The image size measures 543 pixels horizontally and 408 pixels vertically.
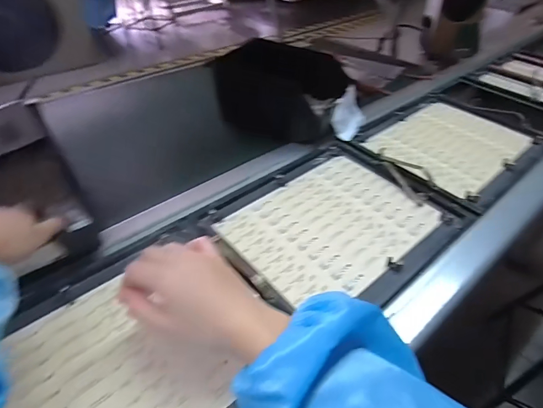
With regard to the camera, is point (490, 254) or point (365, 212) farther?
point (365, 212)

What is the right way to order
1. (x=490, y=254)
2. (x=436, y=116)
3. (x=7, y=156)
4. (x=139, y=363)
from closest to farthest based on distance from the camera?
(x=139, y=363), (x=490, y=254), (x=7, y=156), (x=436, y=116)

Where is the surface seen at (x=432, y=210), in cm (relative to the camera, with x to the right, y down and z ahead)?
(23.4, 0.9, 48.7)

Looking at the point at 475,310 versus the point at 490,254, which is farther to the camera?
the point at 475,310

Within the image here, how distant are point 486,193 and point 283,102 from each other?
0.346 metres

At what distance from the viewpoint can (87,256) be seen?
453 millimetres

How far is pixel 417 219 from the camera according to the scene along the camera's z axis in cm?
48.1

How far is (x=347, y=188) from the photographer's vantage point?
1.760 feet

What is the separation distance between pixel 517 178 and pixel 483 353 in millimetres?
632

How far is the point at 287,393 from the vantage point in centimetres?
24.5

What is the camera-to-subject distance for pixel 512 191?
504mm

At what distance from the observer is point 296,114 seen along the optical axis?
1.896 ft

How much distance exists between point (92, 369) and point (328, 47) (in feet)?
3.129

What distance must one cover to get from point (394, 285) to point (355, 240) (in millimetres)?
83

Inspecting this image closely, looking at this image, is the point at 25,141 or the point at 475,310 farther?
the point at 475,310

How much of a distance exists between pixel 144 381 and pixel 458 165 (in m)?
0.545

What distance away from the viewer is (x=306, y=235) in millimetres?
472

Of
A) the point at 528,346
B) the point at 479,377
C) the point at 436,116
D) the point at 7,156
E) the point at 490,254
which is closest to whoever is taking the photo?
the point at 490,254

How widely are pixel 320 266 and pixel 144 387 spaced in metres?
0.222

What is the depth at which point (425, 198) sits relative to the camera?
1.635 feet

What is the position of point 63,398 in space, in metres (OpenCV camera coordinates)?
(-0.188, 0.177, 0.339)

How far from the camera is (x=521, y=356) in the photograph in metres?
1.046

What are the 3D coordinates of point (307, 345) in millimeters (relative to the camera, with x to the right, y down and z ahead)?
(27, 103, 254)
